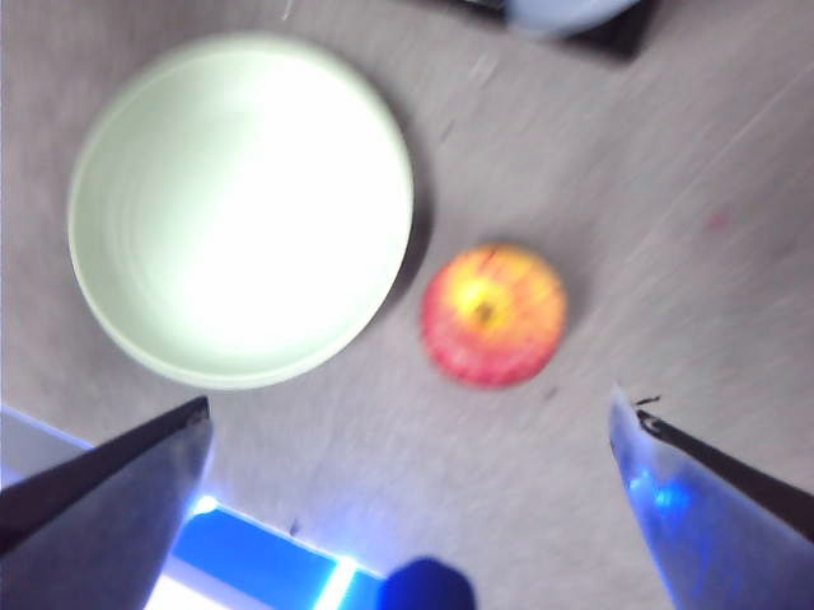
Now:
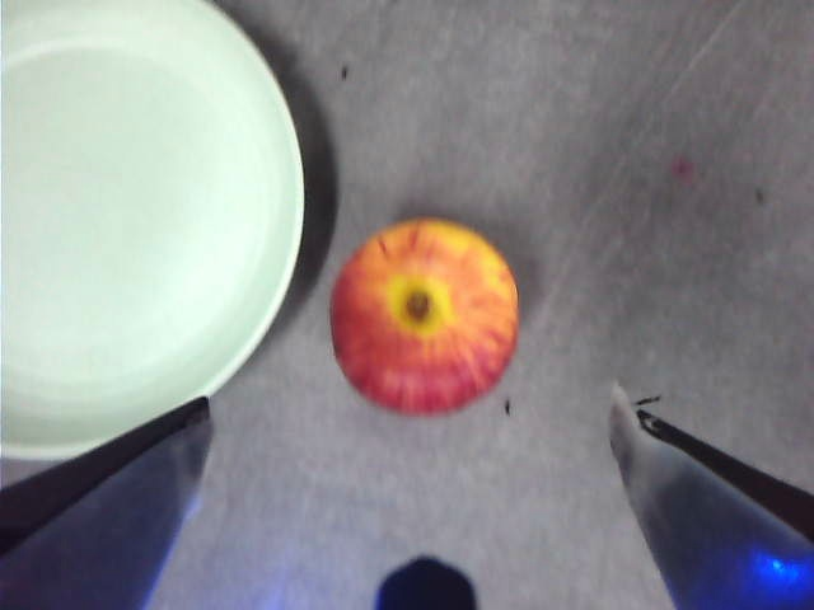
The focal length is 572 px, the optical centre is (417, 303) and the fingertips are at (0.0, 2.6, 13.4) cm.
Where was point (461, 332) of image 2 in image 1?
[514, 333]
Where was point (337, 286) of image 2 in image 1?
[427, 289]
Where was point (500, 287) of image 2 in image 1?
[547, 303]
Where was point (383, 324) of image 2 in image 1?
[457, 322]
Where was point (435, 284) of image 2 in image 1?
[498, 296]
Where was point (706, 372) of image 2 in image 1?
[723, 385]
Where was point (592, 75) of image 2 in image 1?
[647, 143]
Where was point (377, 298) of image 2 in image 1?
[454, 302]
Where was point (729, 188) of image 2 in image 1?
[759, 241]
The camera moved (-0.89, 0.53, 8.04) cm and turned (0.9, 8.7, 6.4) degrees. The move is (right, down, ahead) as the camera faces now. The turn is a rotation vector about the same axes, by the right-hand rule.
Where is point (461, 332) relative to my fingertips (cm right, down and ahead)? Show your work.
In image 1: (514, 333)
Lens distortion: small
Corrected for the turn = (514, 333) rotated by (-0.9, -8.7, -6.4) degrees = (430, 335)
Disparity in x = 430 − 461 = -31 px
Pixels from centre = 430 − 417 = 13 px
Depth = (focal length × move right − pixels from centre × move ahead) ÷ disparity = (572 × (-0.89) − 13 × 8.04) ÷ (-31) = (-509.08 − 104.52) ÷ (-31) = -613.6 ÷ (-31) = 19.8 cm
Right of the camera = (x − centre x) × depth ÷ focal length = (461 − 417) × 19.8 ÷ 572 = 1.5 cm
Down from the camera = (y − centre y) × depth ÷ focal length = (332 − 303) × 19.8 ÷ 572 = 1.0 cm
From the fingertips = (right, down, depth) − fingertips = (1.5, 1.0, 19.8) − (0.0, 2.6, 13.4) = (1.5, -1.6, 6.4) cm
If I closed now, would that point be between the fingertips? no
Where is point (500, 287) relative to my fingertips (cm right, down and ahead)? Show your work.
In image 1: (547, 303)
Lens distortion: small
Corrected for the turn = (547, 303) rotated by (-0.9, -8.7, -6.4) degrees = (458, 302)
Disparity in x = 458 − 500 = -42 px
Pixels from centre = 458 − 417 = 41 px
Depth = (focal length × move right − pixels from centre × move ahead) ÷ disparity = (572 × (-0.89) − 41 × 8.04) ÷ (-42) = (-509.08 − 329.64) ÷ (-42) = -838.72 ÷ (-42) = 20.0 cm
Right of the camera = (x − centre x) × depth ÷ focal length = (500 − 417) × 20.0 ÷ 572 = 2.9 cm
Down from the camera = (y − centre y) × depth ÷ focal length = (287 − 303) × 20.0 ÷ 572 = -0.6 cm
From the fingertips = (right, down, depth) − fingertips = (2.9, -0.6, 20.0) − (0.0, 2.6, 13.4) = (2.9, -3.2, 6.6) cm
If I closed now, would that point be between the fingertips? no
